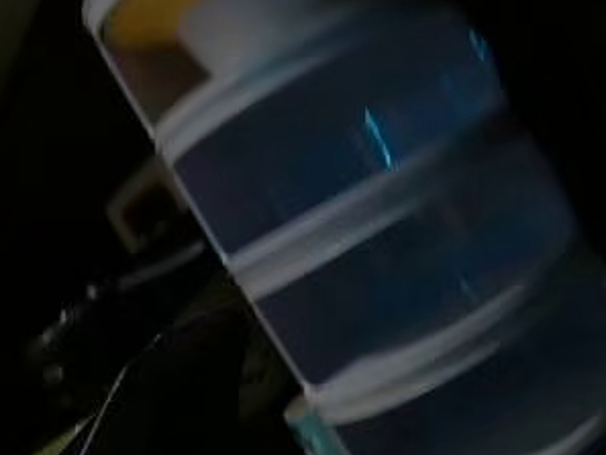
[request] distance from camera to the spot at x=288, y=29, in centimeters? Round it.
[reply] Depth: 51 cm.
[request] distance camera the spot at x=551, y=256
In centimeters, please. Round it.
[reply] Looks like 52 cm.
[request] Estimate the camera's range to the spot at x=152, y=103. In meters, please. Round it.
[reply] It's 0.54 m away.
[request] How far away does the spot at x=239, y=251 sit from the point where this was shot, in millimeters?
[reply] I'd estimate 559 mm.
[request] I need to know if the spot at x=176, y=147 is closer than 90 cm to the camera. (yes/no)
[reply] yes
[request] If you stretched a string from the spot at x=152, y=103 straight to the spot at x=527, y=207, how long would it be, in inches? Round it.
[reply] Around 10 in.
